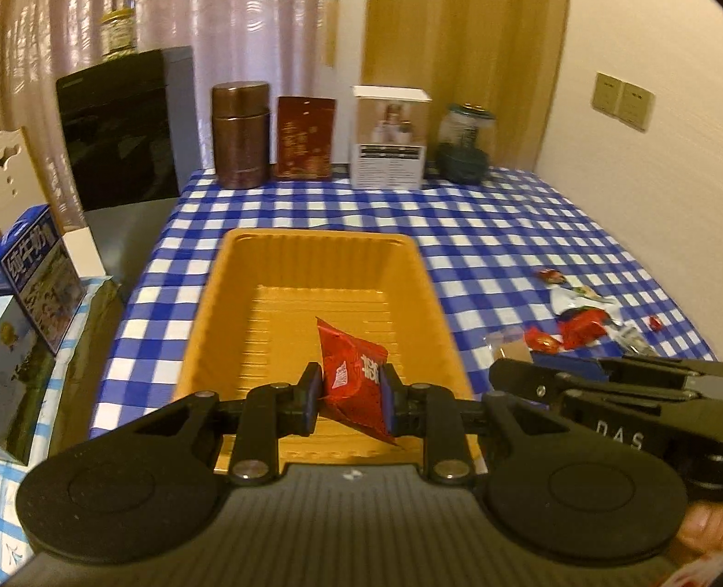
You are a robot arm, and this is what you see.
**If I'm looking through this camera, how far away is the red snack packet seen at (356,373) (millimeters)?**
Approximately 130 mm.

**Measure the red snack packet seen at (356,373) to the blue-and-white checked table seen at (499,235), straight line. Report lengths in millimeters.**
Approximately 500 mm.

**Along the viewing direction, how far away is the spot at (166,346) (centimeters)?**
Approximately 31.4 cm.

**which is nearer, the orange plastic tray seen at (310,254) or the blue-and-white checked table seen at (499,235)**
The orange plastic tray.

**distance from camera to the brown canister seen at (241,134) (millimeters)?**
Approximately 535 mm.

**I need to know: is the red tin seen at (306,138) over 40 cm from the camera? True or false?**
True.

